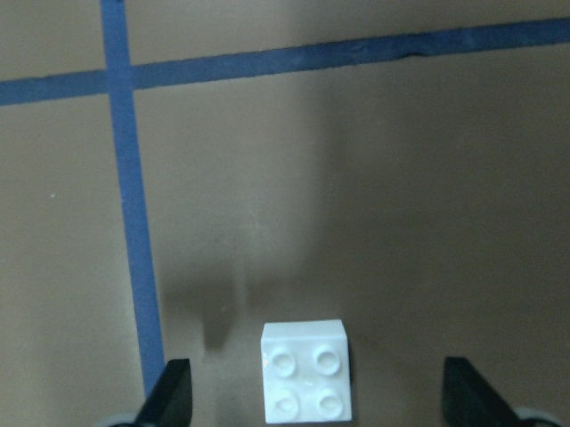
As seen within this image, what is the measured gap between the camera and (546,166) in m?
0.169

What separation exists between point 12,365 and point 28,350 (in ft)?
0.034

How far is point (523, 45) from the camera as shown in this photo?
16.7 centimetres

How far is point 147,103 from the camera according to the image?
6.75 inches

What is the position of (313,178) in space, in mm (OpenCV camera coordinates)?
(11, -15, 172)

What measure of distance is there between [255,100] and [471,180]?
95 millimetres

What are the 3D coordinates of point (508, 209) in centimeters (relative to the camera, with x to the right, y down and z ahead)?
(9.1, -0.2, 17.0)

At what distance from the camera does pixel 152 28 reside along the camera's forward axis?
170mm

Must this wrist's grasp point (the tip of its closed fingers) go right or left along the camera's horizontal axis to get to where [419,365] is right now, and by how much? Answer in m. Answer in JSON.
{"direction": "right", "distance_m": 0.043}

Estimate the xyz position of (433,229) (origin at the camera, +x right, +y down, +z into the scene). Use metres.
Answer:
(0.060, 0.006, 0.171)

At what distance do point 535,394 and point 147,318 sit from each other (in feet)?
0.548

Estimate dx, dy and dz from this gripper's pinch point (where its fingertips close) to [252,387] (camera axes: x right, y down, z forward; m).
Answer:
(-0.027, 0.017, 0.017)

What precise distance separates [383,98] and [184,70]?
0.083m

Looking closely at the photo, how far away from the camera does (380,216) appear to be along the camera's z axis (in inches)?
6.75

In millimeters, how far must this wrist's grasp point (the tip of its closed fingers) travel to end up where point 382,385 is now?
35

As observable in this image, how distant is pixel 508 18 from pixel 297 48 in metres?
0.086

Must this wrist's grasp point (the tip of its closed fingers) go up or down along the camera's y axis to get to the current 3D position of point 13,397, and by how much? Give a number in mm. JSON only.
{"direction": "down", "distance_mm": 22}

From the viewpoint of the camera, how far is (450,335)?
0.567 ft

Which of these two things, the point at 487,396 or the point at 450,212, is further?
the point at 450,212

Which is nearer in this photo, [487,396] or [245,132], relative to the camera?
[487,396]

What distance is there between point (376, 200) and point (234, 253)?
63mm

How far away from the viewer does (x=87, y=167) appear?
17.3 centimetres

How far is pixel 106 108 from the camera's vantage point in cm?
17.2

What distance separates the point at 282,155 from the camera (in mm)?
172

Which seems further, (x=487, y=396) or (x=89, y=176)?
(x=89, y=176)
